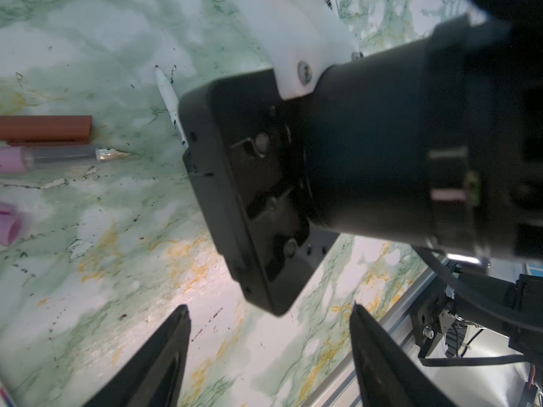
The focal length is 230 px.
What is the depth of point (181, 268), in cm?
16.0
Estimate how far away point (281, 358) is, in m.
0.202
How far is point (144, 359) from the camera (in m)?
0.065
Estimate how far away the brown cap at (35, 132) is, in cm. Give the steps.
Physical span ≈ 1.5 cm
Edge pixels: (35, 115), (35, 145)
Span in the image = 145 - 115 = 30 px
Depth = focal length * physical span / span in the image = 230 * 1.5 / 30 = 11.5 cm
